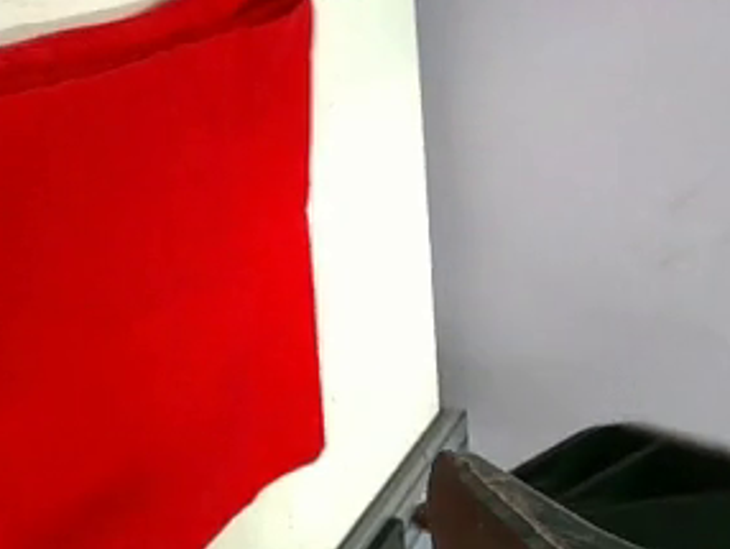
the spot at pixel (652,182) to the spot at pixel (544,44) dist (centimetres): 13.9
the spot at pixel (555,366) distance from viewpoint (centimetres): 92.7
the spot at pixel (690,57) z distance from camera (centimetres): 81.9
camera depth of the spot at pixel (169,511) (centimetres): 43.7
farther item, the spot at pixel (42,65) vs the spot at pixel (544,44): spot at pixel (544,44)
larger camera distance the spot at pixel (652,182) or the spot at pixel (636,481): spot at pixel (652,182)
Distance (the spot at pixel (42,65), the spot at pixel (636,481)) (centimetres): 24.7
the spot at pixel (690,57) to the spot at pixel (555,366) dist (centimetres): 27.7
